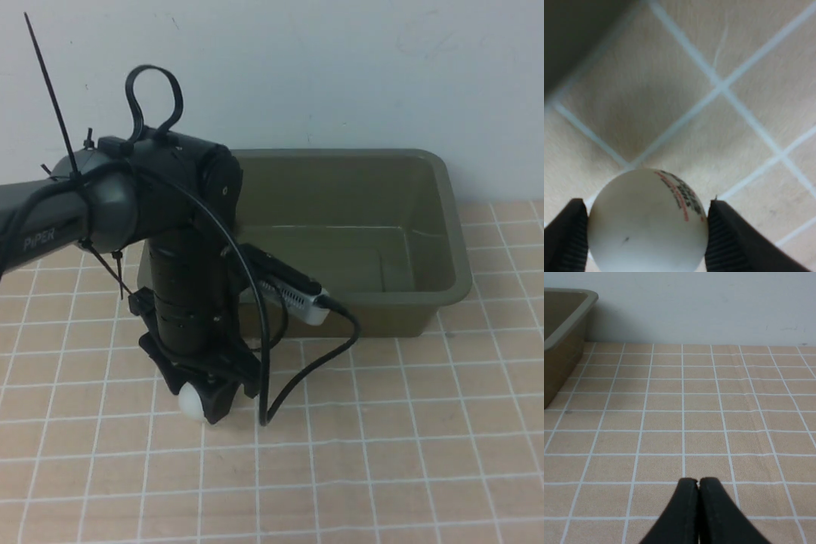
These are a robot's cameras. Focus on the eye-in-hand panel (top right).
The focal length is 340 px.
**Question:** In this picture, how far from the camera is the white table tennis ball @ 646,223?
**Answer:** Roughly 9.6 centimeters

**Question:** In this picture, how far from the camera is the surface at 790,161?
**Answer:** Roughly 14.5 centimeters

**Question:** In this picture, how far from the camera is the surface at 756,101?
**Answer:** Roughly 12.9 centimeters

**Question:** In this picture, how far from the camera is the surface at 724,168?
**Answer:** Roughly 14.2 centimeters

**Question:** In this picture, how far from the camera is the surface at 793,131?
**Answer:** Roughly 13.8 centimeters

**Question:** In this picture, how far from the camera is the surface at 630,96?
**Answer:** Roughly 12.2 centimeters

